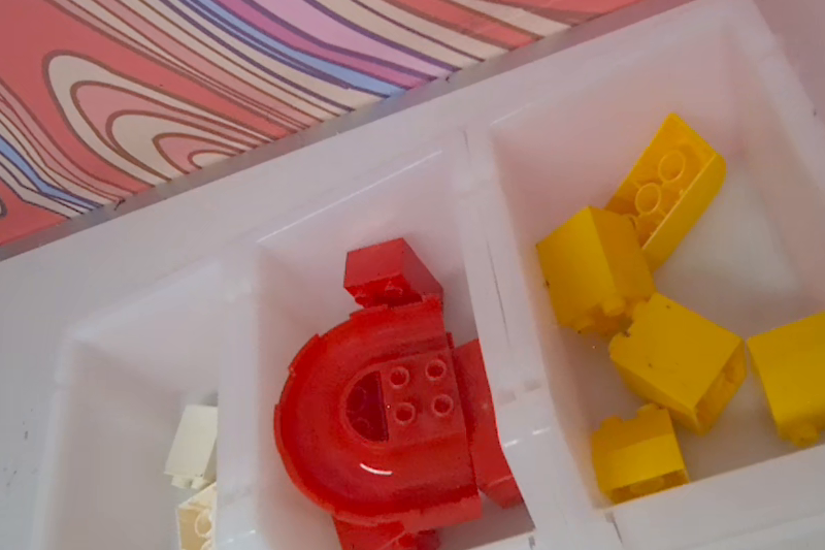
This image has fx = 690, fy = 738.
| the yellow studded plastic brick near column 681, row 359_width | 4.6 centimetres |
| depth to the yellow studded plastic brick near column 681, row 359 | 26.4 centimetres |
